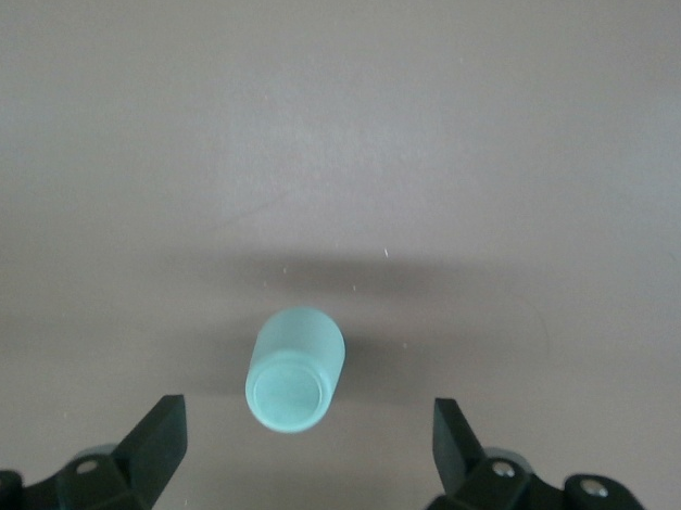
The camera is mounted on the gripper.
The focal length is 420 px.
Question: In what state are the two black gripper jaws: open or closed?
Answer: Open

Question: What's the straight distance from the pale mint green cup @ x=294, y=368 over to the surface at x=486, y=186 (millimeters)?
Answer: approx 206 millimeters

Question: Estimate the camera's range to the surface at x=486, y=186. Use millimeters.
Answer: That's 337 millimeters.

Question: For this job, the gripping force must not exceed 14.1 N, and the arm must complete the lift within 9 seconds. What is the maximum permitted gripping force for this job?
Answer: 14.1 N

Question: Which of these two is further from the camera: the surface at x=127, y=209, the pale mint green cup @ x=294, y=368?
Answer: The surface at x=127, y=209 is farther.

Question: Checking: how far is the surface at x=110, y=136 from the surface at x=252, y=469 (millimeters)?
Answer: Looks like 304 millimeters.

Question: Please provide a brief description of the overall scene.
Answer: A single pale mint green cup rests on a plain, greyish surface marked by soft shadows and a few small light specks. Two black gripper fingers with visible metal fasteners extend into view from the lower left and lower right corners.

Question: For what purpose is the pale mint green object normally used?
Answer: Holding beverages for drinking

